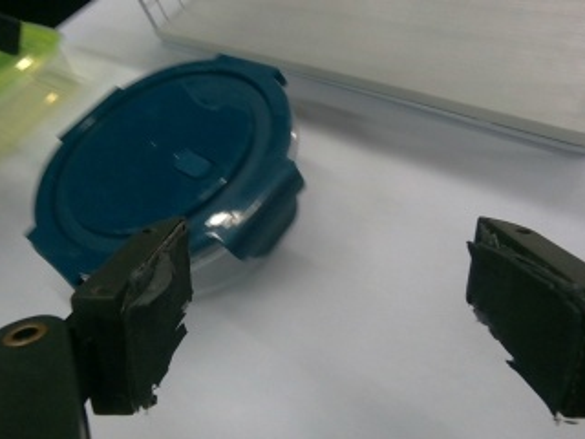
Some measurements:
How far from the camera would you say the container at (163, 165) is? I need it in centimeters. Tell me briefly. The camera sees the container at (163, 165) at a depth of 20.2 cm.
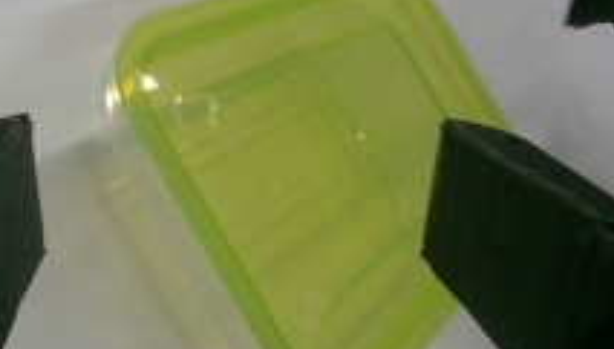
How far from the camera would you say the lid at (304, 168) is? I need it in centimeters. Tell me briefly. The camera sees the lid at (304, 168) at a depth of 24.3 cm.
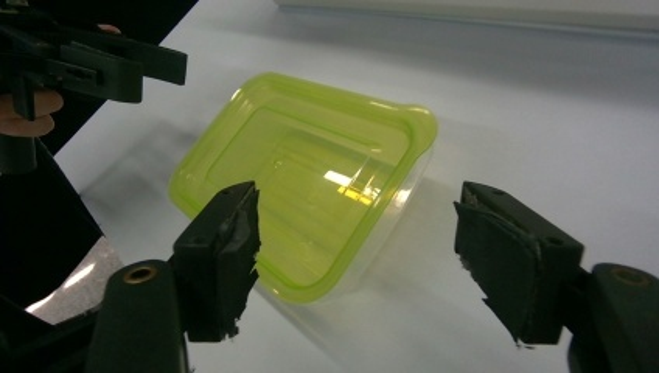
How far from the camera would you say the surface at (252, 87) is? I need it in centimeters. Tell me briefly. The camera sees the surface at (252, 87) at a depth of 23.7 cm.
